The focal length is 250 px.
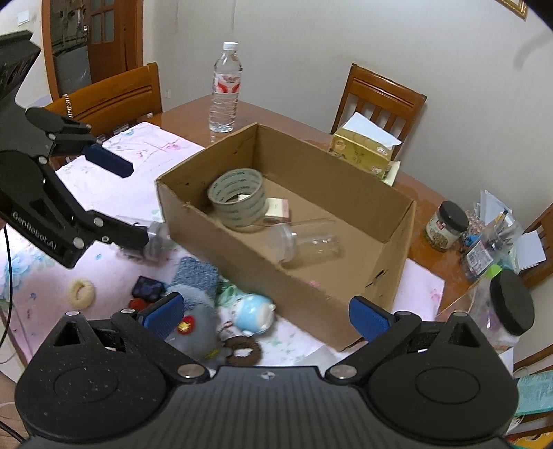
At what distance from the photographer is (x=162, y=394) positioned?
0.04 metres

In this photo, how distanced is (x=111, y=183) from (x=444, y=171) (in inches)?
53.69

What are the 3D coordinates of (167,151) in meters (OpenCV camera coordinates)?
(-0.208, -0.175, 0.483)

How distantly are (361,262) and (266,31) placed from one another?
1.35m

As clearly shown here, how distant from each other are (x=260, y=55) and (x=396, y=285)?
1.44m

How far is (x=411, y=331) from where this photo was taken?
7.4 cm

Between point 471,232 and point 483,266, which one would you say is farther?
point 471,232

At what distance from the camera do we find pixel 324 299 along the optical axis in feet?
0.73

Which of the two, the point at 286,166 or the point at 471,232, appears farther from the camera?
the point at 471,232

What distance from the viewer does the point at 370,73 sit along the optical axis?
0.94 m

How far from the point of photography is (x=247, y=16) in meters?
1.04

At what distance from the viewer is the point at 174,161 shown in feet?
1.54

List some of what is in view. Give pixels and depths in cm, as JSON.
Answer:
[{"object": "floral cloth", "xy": [145, 193], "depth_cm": 40.3}]

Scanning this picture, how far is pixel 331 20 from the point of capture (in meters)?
0.88

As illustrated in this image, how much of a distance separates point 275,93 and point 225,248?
133.5cm

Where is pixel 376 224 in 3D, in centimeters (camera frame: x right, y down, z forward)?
(17.7, -2.0, 39.2)

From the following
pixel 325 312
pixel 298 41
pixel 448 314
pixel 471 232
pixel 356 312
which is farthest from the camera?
pixel 298 41

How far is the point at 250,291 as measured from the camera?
0.30 metres
